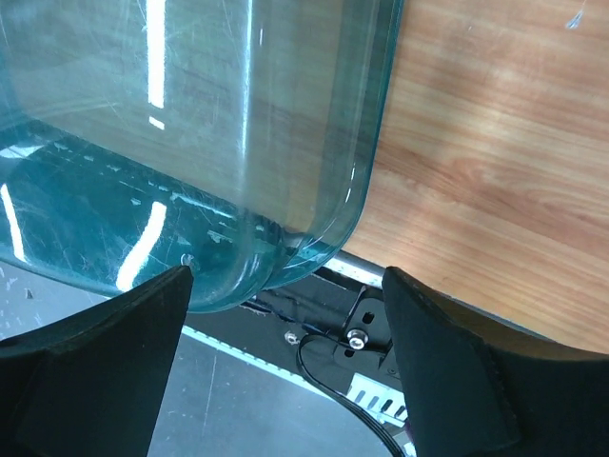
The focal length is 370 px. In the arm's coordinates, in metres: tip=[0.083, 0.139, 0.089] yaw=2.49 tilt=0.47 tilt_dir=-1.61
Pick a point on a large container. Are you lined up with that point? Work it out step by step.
Large container: pixel (200, 135)
Where the gripper would land: (328, 199)
Offset right in the image ≈ -0.080 m
Offset up in the image ≈ 0.032 m
Image right, in the arm's axes = (cos(yaw), sin(yaw)) = (cos(2.49), sin(2.49)) = (-0.795, 0.606)
Image up, in the arm's axes = (-sin(yaw), cos(yaw)) = (-0.606, -0.795)
Move = offset right × image right + offset up × image up = -0.080 × (-0.795, 0.606) + 0.032 × (-0.606, -0.795) = (0.044, -0.074) m
Goal = tip + move = (0.083, 0.139) + (0.044, -0.074) = (0.127, 0.065) m
Length of the move = √(0.044² + (-0.074)²) = 0.086 m
Lined up (within 0.02 m)? 0.086 ≥ 0.02, so no
